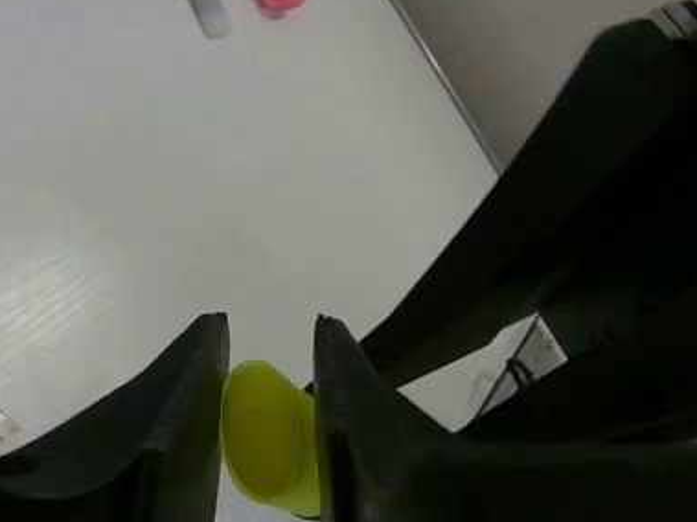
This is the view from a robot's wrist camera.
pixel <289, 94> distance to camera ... 64.0 centimetres
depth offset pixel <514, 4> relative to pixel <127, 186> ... 34.3 centimetres
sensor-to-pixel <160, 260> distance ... 48.6 centimetres
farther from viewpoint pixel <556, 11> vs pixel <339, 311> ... Pixel <556, 11>
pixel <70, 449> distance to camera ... 7.9 centimetres
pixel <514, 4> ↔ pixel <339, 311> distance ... 45.4 centimetres
